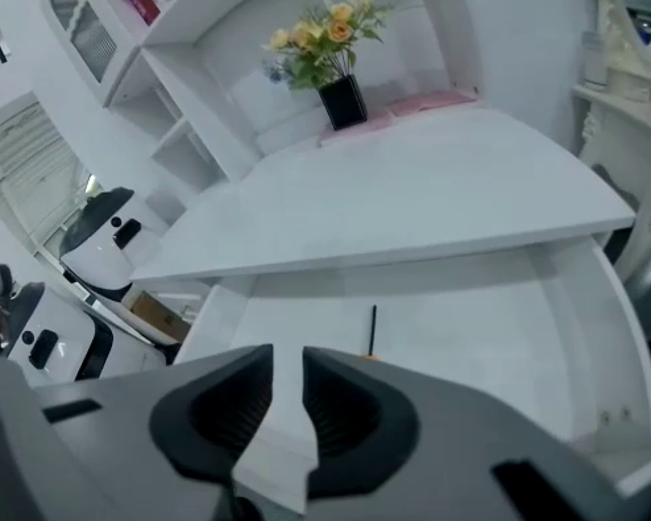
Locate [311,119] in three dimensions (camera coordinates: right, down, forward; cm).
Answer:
(-3.2, -47.4, 58.2)

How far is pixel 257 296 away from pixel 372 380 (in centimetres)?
35.5

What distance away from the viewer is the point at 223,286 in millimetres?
337

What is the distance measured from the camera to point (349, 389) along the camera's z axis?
7.4 cm

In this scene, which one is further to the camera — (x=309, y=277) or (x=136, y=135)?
(x=136, y=135)

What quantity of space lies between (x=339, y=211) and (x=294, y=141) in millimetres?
552

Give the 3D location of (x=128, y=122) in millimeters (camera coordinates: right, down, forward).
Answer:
(-671, -494, 397)

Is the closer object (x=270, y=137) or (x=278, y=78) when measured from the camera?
(x=278, y=78)

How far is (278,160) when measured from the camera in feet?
1.837

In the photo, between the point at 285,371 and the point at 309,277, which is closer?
the point at 285,371

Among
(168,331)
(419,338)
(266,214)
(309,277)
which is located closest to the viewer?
(419,338)

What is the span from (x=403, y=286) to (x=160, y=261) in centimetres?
54.9

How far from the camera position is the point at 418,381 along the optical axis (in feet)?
0.239

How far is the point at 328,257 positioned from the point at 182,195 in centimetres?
74.3

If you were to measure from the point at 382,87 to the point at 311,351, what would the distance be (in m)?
0.716

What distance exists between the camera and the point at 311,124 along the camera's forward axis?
1.955 feet

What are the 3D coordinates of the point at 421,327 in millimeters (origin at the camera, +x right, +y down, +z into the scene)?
(125, 86, 246)

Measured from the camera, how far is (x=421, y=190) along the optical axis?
222 millimetres

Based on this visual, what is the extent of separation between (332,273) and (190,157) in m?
0.787

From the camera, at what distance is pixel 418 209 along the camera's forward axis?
0.670 feet

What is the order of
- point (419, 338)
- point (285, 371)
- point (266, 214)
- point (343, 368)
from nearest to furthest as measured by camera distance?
point (343, 368), point (419, 338), point (285, 371), point (266, 214)

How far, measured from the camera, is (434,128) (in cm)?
32.1

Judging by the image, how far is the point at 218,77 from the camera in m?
0.476
